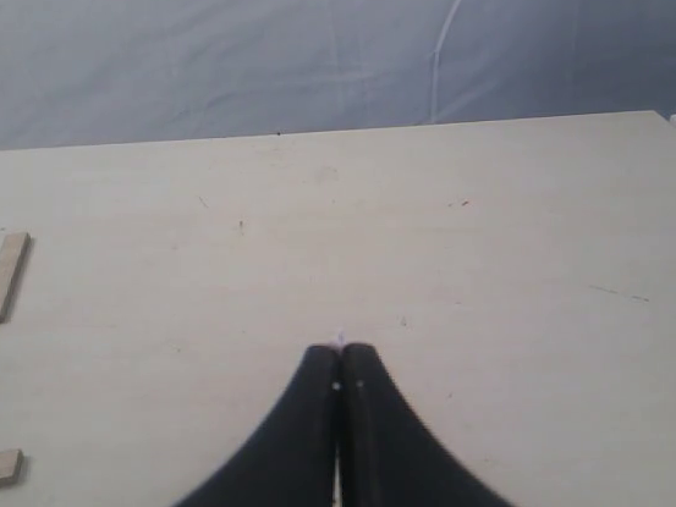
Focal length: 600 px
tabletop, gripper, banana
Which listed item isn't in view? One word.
banana
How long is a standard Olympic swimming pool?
An Olympic swimming pool is 50 metres long.
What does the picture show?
A dark gripper points over a mostly bare, pale tabletop with small wood-like pieces at the left edge and a grey-blue surface behind.
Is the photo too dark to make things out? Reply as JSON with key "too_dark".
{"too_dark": false}
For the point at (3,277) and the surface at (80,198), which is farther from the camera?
The surface at (80,198) is the farther one.
